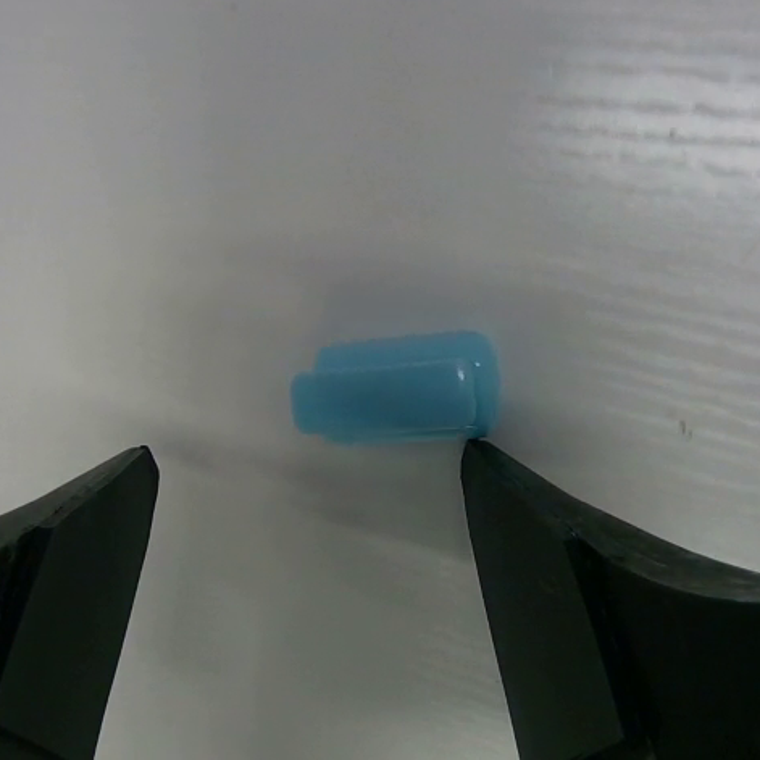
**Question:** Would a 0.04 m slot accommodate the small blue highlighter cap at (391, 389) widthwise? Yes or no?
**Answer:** Yes

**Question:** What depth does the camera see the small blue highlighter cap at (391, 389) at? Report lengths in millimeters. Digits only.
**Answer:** 139

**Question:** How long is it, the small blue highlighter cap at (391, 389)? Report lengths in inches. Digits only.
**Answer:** 1.9

